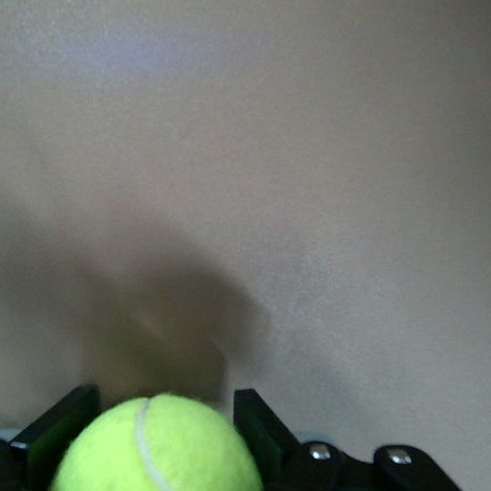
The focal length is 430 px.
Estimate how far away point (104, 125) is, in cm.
12.8
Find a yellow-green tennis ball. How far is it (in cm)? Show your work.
Position in the image: (161, 454)
Edges: (66, 454), (249, 454)
Size in pixels = 249 - 66 = 183 px
Real size ≈ 4.9 cm
Depth = focal length · real size / size in pixels = 430 · 4.9 / 183 = 11.5 cm
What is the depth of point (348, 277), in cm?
15.4
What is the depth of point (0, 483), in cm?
9.3
